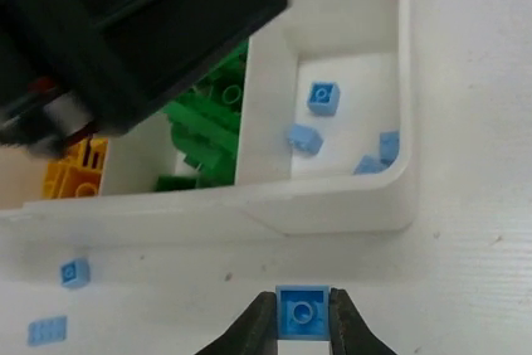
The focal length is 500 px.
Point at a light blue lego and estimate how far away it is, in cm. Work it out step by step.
Position in the image: (303, 321)
Endpoints: (302, 286), (302, 339)
Size in the image = 339 - 286 = 53 px
Physical size ~ 1.6 cm
Distance from the camera = focal length * physical size / size in the image = 500 * 1.6 / 53 = 15.1 cm
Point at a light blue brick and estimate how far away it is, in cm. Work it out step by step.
Position in the image: (303, 139)
Endpoints: (289, 131), (321, 146)
Size in the image = sqrt((321 - 289)**2 + (146 - 131)**2) = 35 px
Physical size ~ 2.1 cm
Distance from the camera = focal length * physical size / size in the image = 500 * 2.1 / 35 = 30.0 cm
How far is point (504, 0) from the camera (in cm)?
29.4
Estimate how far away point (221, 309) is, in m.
0.30
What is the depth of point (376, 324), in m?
0.27
